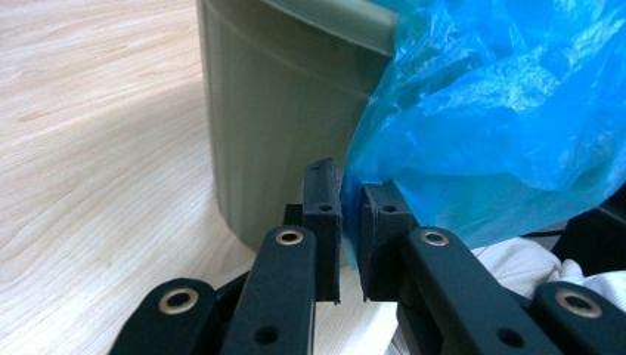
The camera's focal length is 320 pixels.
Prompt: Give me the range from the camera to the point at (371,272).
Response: The camera is 8.1 cm from the point at (371,272).

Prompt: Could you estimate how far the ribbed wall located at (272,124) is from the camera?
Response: It's about 14.4 cm away.

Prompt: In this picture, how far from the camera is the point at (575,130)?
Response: Approximately 11.0 cm.

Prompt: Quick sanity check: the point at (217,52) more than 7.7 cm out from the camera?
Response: yep

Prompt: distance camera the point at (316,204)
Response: The depth is 8.2 cm.

